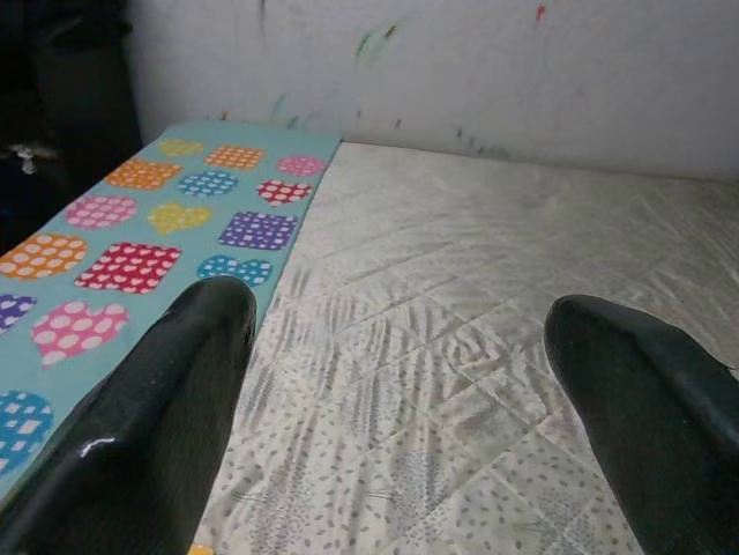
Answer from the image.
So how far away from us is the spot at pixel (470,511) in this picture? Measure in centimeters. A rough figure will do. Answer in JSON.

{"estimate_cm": 50}

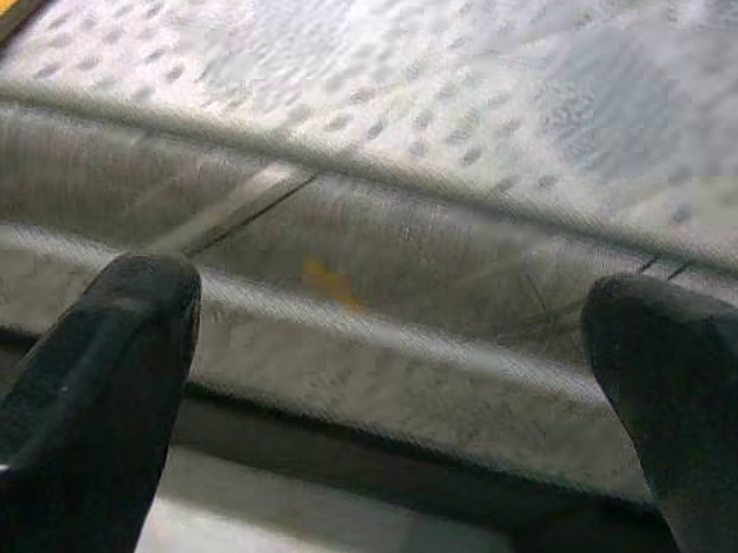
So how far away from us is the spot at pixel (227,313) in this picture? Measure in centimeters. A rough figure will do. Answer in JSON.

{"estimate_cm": 30}

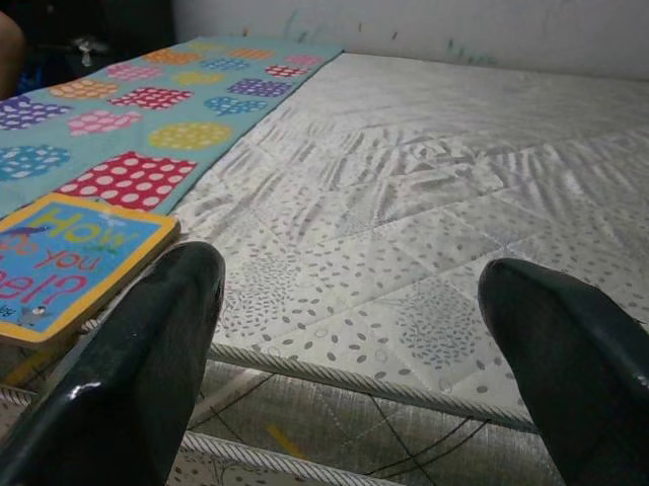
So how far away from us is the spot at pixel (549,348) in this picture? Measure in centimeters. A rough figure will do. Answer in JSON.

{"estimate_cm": 8}

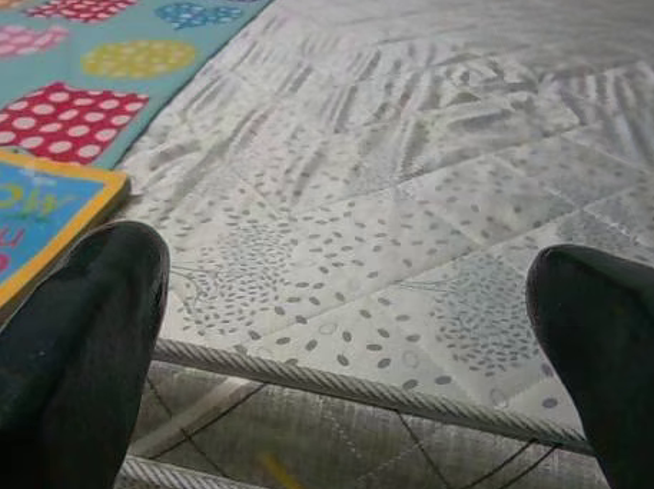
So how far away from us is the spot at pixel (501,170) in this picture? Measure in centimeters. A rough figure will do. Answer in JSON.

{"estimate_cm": 50}

